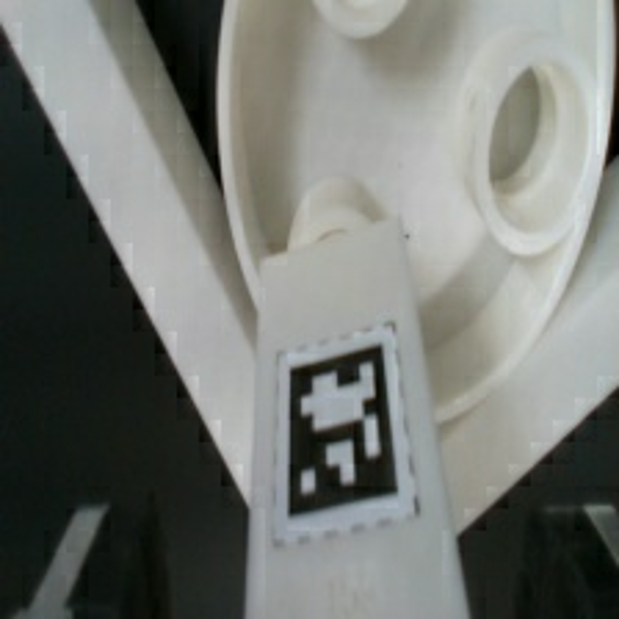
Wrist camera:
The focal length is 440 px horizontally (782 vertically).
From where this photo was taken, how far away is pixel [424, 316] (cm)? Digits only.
15
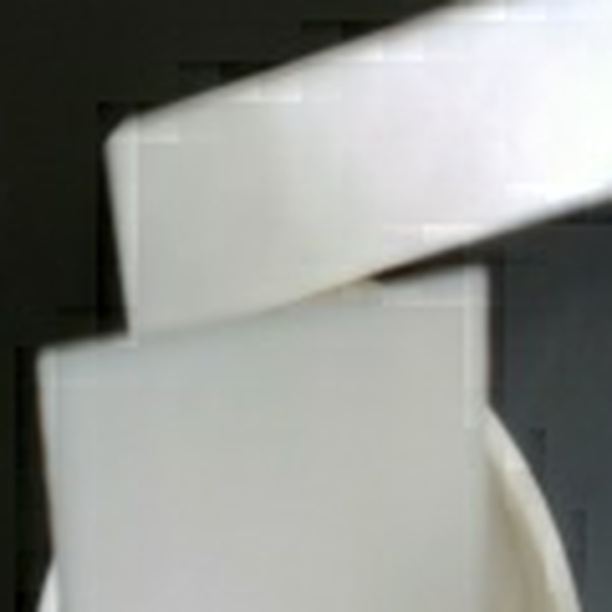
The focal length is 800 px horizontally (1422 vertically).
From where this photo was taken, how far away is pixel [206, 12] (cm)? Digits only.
15
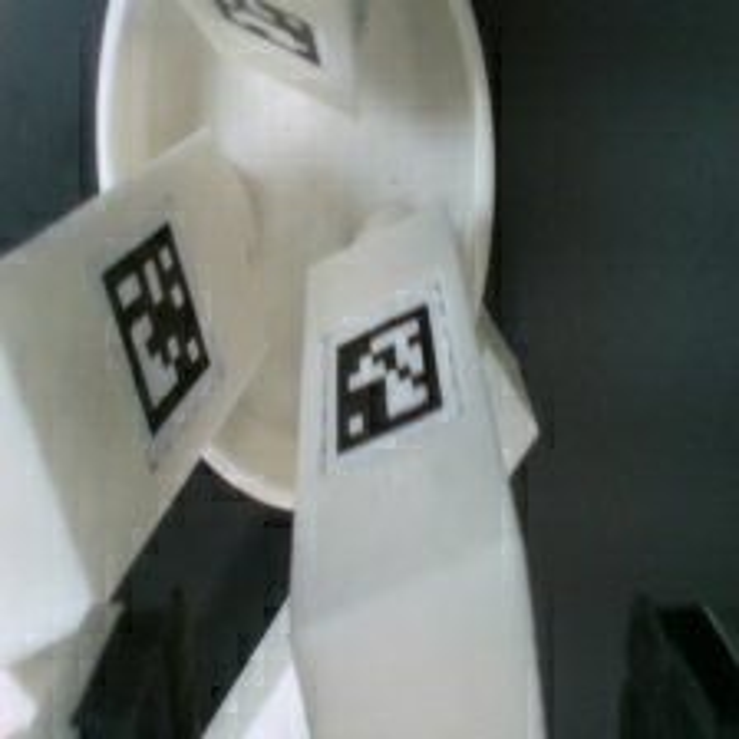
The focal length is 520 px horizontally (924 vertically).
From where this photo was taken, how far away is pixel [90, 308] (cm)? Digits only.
9
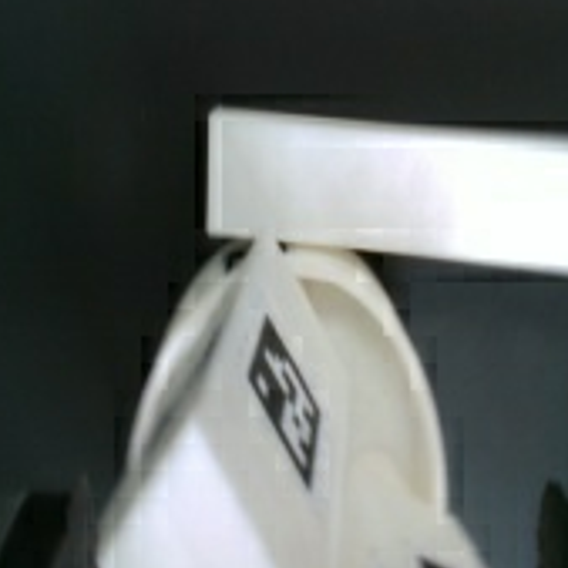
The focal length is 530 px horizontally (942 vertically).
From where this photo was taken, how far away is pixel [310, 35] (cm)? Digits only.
18
